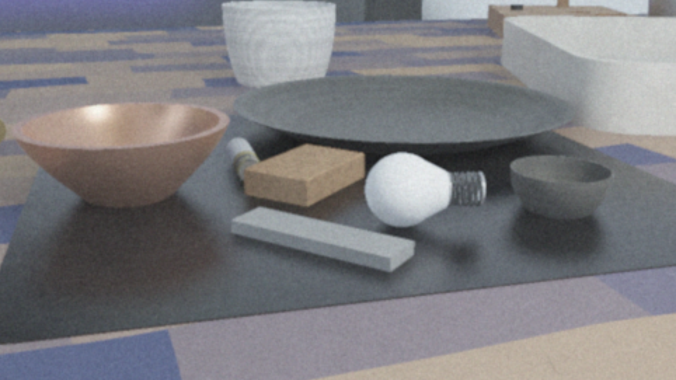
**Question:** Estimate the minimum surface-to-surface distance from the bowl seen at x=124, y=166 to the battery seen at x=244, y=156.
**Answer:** 18 mm

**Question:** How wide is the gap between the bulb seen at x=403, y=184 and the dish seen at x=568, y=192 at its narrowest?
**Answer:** 23 mm

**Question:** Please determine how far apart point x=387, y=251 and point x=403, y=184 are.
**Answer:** 39 mm

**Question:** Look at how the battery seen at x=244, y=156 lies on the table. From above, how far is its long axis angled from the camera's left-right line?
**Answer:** 75°

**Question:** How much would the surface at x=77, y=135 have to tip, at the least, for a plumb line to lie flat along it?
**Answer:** 37°

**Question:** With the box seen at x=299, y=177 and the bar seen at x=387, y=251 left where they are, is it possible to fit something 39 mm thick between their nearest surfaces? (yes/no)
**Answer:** No

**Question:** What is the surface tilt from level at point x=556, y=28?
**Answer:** 90°

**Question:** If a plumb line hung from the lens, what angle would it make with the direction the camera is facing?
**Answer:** 72°

